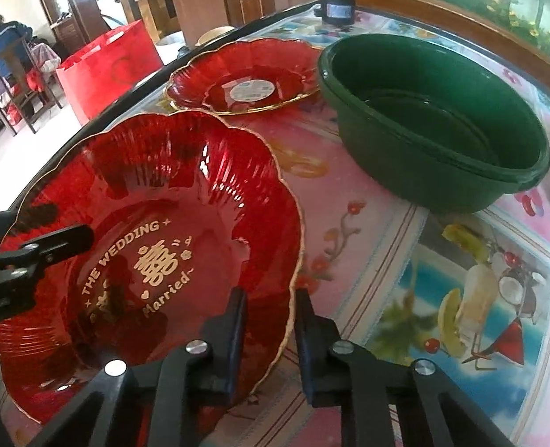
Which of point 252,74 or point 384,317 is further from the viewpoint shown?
point 252,74

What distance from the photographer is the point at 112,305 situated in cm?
14.5

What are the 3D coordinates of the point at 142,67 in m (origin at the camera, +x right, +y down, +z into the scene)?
(-0.302, -0.358, 0.495)

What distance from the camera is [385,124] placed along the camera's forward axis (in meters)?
0.123

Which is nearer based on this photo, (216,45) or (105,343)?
(105,343)

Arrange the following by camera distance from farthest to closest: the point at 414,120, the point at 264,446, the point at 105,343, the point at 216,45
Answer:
the point at 216,45 → the point at 414,120 → the point at 105,343 → the point at 264,446

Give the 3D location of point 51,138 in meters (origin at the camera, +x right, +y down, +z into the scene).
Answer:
(-1.910, -0.733, 1.658)

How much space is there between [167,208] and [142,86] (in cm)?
22.5

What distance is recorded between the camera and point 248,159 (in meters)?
0.161

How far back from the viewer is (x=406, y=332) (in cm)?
12.9

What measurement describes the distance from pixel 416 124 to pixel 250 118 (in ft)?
0.500

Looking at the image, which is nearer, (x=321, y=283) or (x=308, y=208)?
(x=321, y=283)

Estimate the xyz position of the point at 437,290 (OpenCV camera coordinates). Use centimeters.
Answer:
(9.7, 4.0, 13.9)

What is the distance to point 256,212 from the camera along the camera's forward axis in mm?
154

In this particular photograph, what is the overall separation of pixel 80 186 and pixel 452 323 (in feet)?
0.854

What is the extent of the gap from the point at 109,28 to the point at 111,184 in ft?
12.899

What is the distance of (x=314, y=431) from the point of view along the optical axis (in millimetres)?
106

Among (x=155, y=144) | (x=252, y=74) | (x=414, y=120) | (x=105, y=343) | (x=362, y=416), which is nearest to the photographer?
(x=362, y=416)

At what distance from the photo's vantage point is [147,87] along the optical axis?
0.290 meters

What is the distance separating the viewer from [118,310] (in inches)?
5.68

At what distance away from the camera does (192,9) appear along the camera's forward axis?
3.662ft

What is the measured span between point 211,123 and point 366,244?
12.7 cm

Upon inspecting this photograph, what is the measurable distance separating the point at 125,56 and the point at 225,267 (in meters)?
0.563
